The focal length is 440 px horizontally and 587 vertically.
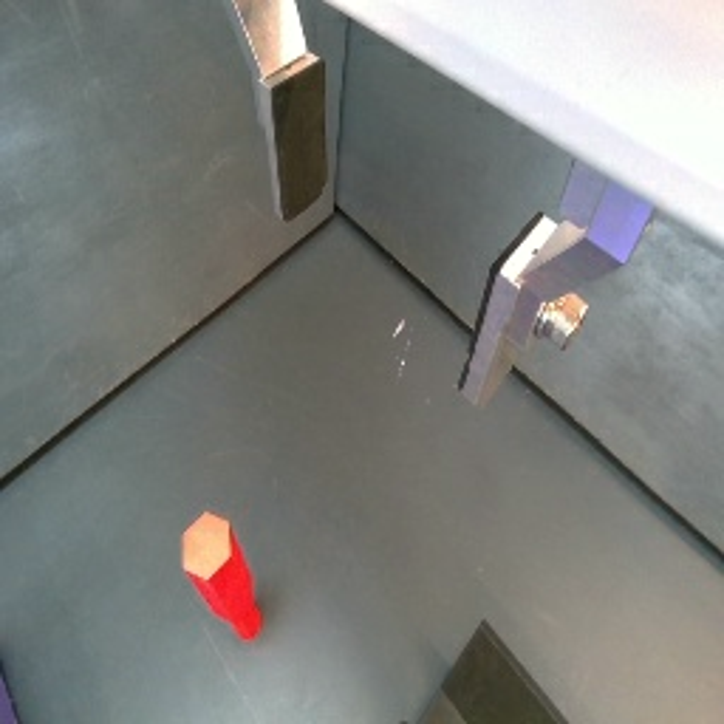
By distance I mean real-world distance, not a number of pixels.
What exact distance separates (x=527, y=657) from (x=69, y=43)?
0.433 metres

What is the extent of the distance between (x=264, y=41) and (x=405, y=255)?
29.1 cm

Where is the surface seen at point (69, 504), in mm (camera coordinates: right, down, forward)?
(-196, 72, 302)

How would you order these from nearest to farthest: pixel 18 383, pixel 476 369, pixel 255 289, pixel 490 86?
pixel 490 86
pixel 476 369
pixel 18 383
pixel 255 289

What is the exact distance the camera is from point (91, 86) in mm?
321

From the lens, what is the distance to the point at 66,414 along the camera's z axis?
320 mm

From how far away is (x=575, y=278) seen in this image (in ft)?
0.320

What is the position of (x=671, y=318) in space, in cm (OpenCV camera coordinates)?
(21.1, -2.3, 29.1)

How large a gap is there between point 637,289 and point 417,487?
7.19 inches

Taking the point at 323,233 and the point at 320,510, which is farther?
the point at 323,233

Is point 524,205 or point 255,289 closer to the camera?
point 524,205

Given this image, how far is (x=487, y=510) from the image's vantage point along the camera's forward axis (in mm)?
302

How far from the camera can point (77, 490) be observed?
1.006 ft

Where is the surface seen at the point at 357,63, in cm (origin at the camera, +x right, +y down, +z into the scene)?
(0.4, -21.1, 41.1)

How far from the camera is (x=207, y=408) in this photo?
339 mm

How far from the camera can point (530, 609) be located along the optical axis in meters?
0.273

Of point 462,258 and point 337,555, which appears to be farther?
point 462,258

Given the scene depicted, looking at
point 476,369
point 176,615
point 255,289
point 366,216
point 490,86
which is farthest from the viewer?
point 366,216

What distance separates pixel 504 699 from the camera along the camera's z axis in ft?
0.745

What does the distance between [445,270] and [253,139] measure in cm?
18.9

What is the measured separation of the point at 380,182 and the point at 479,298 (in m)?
0.124

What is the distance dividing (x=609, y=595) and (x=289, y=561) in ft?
0.667

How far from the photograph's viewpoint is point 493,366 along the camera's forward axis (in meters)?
0.126
